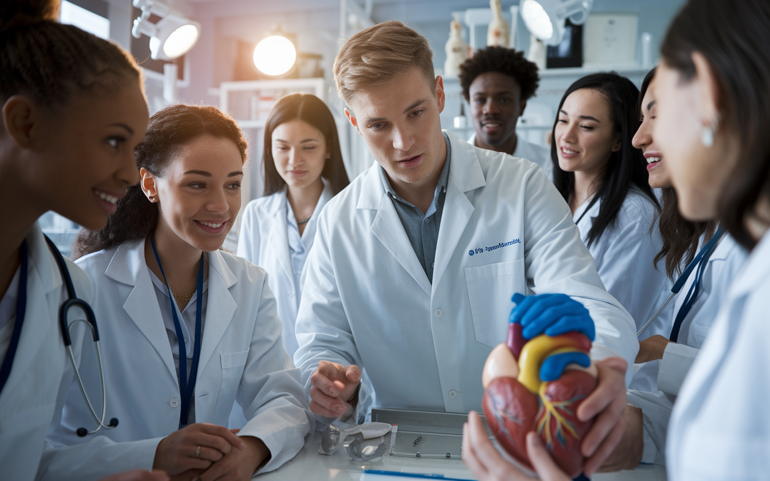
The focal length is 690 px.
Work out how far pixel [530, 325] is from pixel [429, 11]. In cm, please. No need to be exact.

284cm

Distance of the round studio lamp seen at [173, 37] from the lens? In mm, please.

1913mm

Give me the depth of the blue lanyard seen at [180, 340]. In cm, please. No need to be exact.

108cm

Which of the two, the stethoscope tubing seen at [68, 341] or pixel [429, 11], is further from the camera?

pixel [429, 11]

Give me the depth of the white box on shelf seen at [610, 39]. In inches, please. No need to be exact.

108in

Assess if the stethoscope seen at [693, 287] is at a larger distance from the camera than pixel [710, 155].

yes

